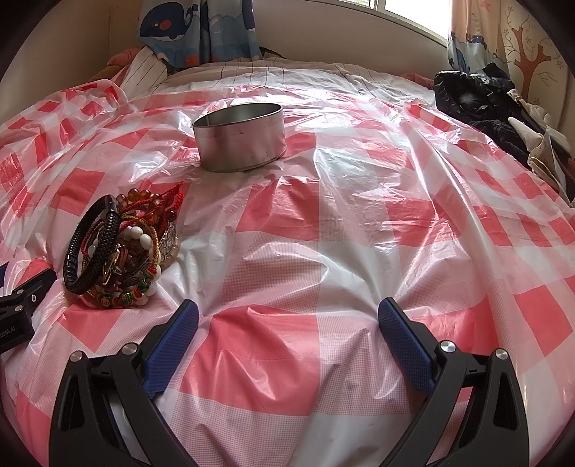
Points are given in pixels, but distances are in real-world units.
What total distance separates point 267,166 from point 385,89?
71.4 cm

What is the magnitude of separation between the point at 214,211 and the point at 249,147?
74 millimetres

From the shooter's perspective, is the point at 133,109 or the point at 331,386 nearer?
the point at 331,386

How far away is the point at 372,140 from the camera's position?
9.65 inches

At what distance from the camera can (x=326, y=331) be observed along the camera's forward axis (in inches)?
3.90

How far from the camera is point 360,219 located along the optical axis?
155 millimetres

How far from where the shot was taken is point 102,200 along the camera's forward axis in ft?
0.384

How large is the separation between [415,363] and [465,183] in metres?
0.235

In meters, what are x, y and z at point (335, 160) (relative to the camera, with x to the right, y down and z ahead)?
(0.045, -0.078, 0.202)

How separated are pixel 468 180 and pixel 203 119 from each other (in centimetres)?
33.5

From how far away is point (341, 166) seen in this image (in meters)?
0.195

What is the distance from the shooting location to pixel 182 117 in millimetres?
260

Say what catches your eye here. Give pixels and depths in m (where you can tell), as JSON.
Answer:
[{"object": "round metal tin", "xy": [239, 136], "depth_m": 0.180}, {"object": "black braided bracelet", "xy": [93, 247]}, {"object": "whale-print curtain", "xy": [194, 28]}]

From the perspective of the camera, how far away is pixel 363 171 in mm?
192

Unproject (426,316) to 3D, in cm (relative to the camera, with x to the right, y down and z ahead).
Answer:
(7.6, 4.2, 9.9)

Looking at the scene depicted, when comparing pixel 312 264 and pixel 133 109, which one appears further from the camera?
pixel 133 109

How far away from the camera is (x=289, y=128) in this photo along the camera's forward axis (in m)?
0.270

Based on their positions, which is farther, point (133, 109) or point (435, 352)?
point (133, 109)
